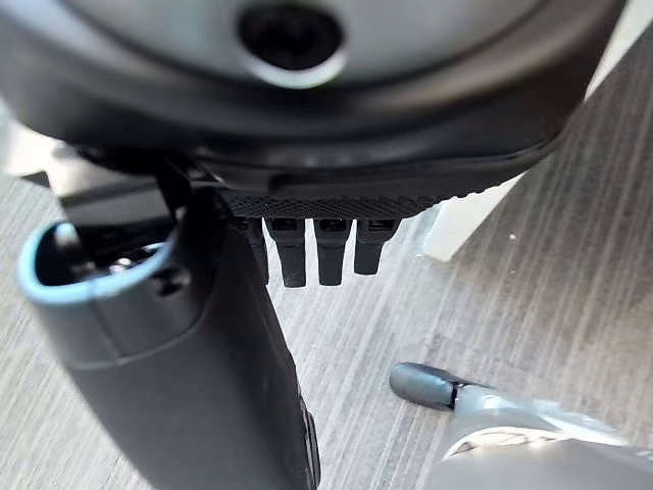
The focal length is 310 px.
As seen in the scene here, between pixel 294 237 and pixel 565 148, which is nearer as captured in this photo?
pixel 294 237

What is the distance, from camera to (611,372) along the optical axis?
538mm

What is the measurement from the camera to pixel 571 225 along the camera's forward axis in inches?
23.43

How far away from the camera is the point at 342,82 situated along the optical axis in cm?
4.3

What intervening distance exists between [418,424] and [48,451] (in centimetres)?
74.3

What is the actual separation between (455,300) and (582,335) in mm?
222

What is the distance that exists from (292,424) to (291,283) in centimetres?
10.7

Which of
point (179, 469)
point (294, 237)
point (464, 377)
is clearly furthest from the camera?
point (464, 377)

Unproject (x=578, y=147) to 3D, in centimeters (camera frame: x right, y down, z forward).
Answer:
(51.1, -21.9, 62.1)

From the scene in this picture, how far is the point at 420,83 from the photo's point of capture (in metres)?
0.044

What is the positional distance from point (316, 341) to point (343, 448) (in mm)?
206

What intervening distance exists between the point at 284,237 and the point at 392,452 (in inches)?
23.76

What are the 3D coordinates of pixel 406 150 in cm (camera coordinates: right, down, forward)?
(1.4, -1.9, 5.4)

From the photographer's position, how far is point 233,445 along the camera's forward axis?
6.3 centimetres

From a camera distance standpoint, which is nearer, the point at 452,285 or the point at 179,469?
the point at 179,469

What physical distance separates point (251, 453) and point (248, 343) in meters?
0.027

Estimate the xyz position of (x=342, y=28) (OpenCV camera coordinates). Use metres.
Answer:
(0.002, -0.028, 0.039)

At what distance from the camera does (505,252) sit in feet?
1.990

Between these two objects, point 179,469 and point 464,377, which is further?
point 464,377

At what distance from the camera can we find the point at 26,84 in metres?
0.039

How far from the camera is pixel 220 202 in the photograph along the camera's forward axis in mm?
66

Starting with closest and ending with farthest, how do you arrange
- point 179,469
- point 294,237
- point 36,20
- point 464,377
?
point 36,20
point 179,469
point 294,237
point 464,377

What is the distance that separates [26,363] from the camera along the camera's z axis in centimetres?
66.4
